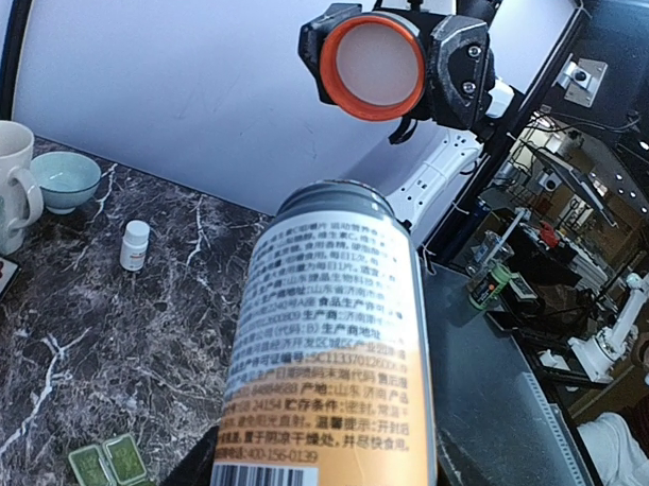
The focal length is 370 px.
Question: At what distance from the camera does the point at (445, 167) appear? Roughly is fine.
Answer: 53 centimeters

Question: Tell me if the point at (87, 240) is farther away than the point at (549, 69).
Answer: No

Question: Looking at this photo, what's the depth of the point at (23, 68)? Roughly is fine.
Answer: 50 centimeters

Question: If I'm looking through this camera, how far away is the point at (125, 194)? Roughly is fine.
Answer: 52 centimeters

Question: depth check: the point at (124, 326) vs the point at (326, 375), which is farther
Answer: The point at (124, 326)

